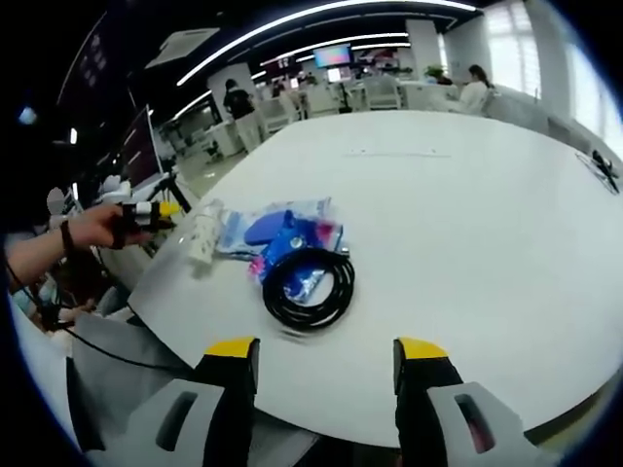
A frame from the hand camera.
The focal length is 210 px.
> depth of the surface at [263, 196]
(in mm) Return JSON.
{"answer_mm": 481}
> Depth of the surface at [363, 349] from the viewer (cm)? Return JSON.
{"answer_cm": 19.5}
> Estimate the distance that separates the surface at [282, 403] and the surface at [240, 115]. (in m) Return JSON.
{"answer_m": 3.616}
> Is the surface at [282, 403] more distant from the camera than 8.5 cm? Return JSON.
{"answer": true}
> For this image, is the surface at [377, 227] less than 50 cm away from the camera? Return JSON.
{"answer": true}
